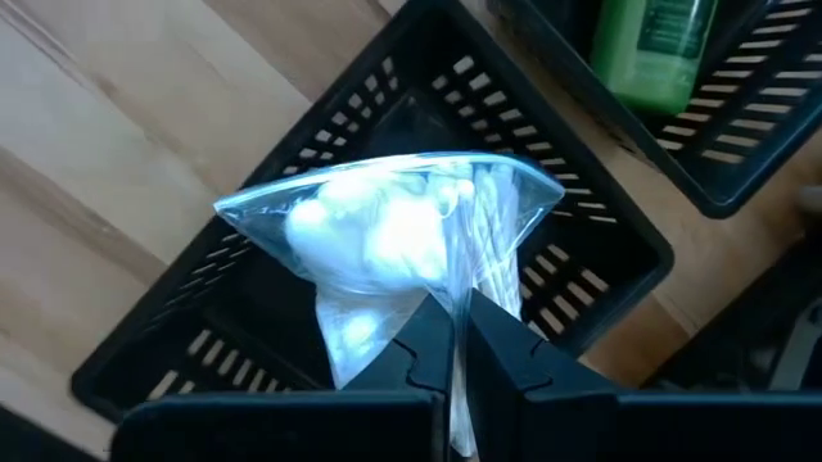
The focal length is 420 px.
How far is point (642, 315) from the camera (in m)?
0.198
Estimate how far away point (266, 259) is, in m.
0.162
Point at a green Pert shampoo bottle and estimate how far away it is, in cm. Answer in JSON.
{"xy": [651, 31], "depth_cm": 13.7}
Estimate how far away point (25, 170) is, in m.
0.147
